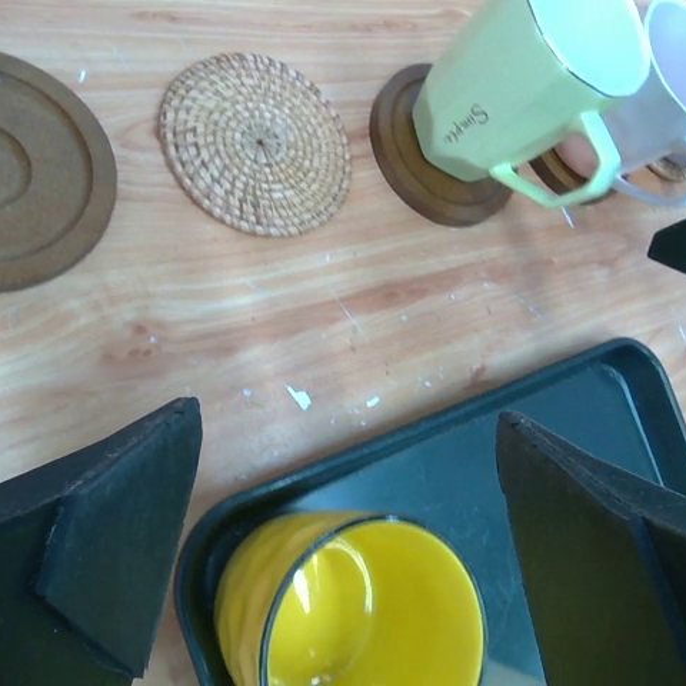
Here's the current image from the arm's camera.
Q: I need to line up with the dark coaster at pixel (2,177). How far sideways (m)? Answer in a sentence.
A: I need to move sideways to line up with the dark coaster at pixel (2,177), and the move is 0.152 m to the left.
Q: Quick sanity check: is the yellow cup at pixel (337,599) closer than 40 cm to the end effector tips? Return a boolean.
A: true
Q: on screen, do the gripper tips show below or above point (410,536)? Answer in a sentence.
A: In the frame, the gripper tips are above point (410,536).
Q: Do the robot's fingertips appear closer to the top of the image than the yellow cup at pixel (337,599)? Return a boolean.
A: True.
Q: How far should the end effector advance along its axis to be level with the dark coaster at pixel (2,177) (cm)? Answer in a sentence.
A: The approach-axis offset between the TCP and the dark coaster at pixel (2,177) is 12.4 cm.
